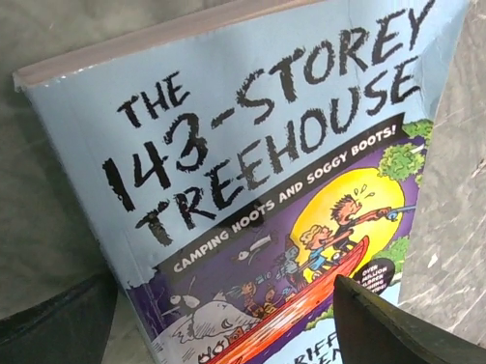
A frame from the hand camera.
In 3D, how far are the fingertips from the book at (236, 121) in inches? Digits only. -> 2.3
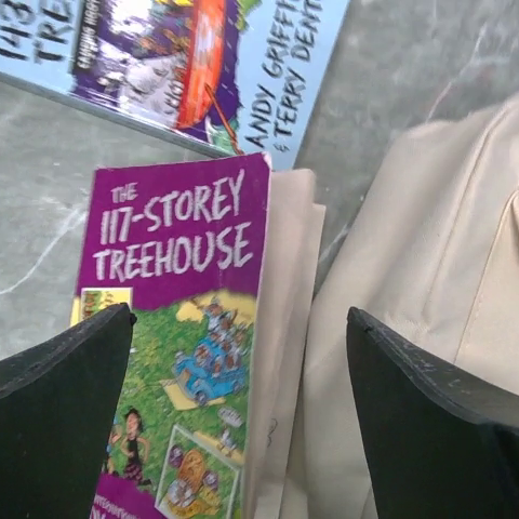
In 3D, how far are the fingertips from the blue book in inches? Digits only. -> 6.7
